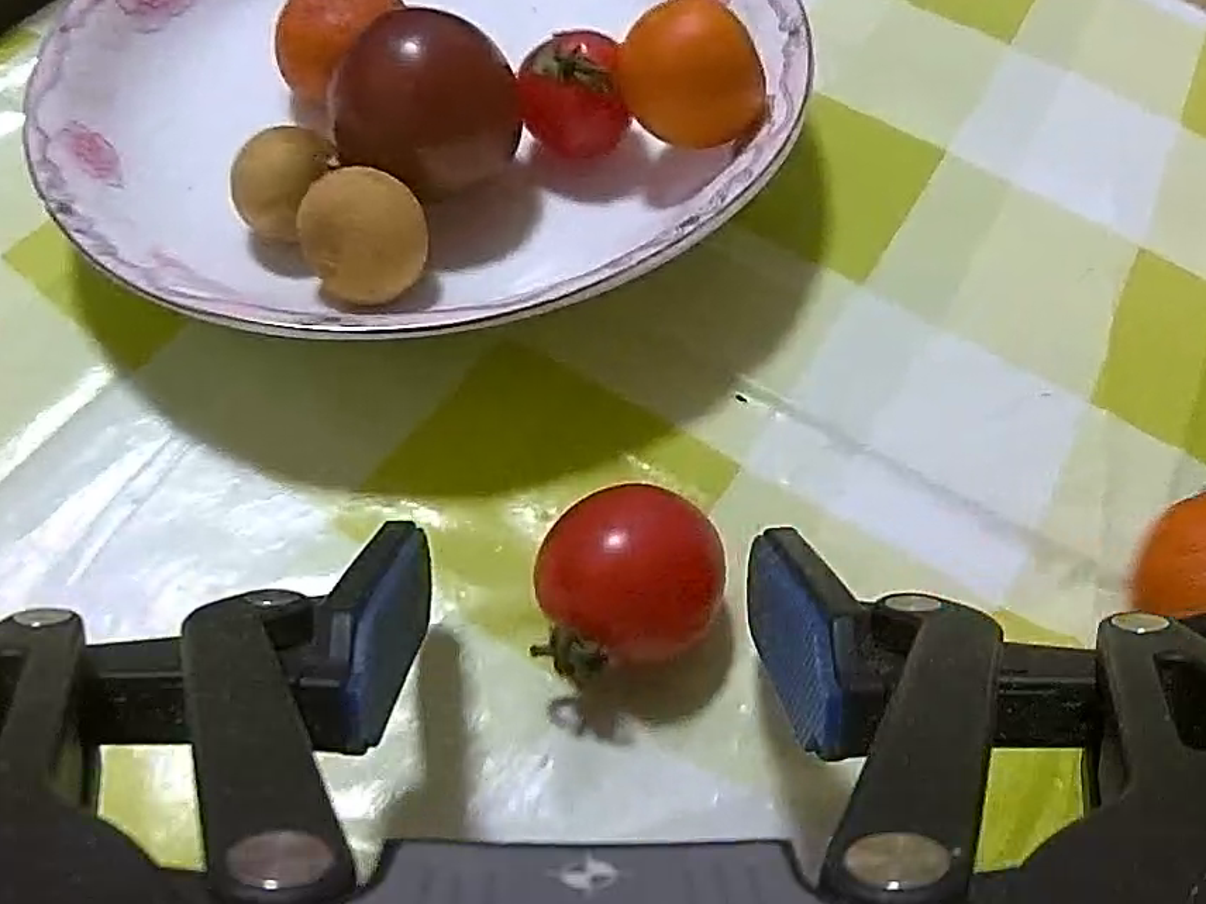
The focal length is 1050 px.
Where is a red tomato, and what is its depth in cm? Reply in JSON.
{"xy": [631, 575], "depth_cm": 14.9}
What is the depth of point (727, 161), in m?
0.21
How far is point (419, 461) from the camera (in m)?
0.19
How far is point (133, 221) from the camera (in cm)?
20.4
